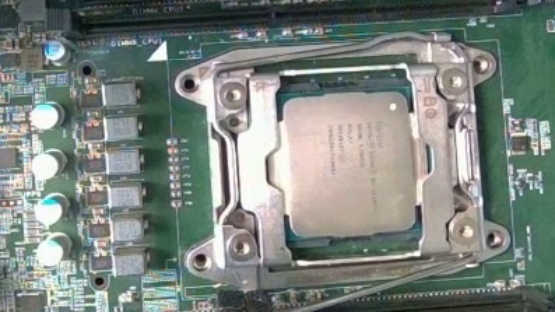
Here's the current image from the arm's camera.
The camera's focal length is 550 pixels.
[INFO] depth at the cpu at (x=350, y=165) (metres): 0.17
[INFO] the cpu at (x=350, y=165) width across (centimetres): 4
